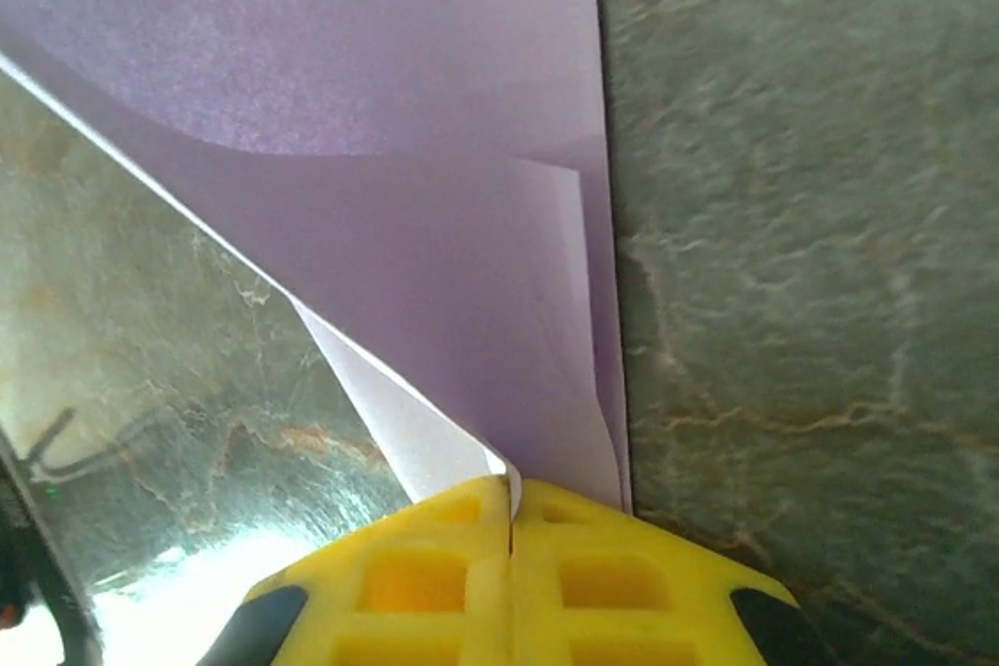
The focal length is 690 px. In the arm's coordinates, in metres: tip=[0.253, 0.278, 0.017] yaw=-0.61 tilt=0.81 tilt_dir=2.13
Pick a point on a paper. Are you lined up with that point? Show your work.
Paper: pixel (324, 37)
Where the gripper would land if lowered straight down: (528, 509)
Offset right in the image ≈ -0.030 m
Offset up in the image ≈ 0.064 m
Image right, in the arm's axes = (cos(yaw), sin(yaw)) = (cos(-0.61), sin(-0.61)) = (0.820, -0.573)
Image up, in the arm's axes = (-sin(yaw), cos(yaw)) = (0.573, 0.820)
Move = offset right · image right + offset up · image up = -0.030 · (0.820, -0.573) + 0.064 · (0.573, 0.820) = (0.012, 0.070) m
New position = tip + move = (0.253, 0.278) + (0.012, 0.070) = (0.265, 0.348) m
Distance to move = √(0.012² + 0.070²) = 0.071 m
Lined up (within 0.02 m)? 0.071 ≥ 0.02, so no
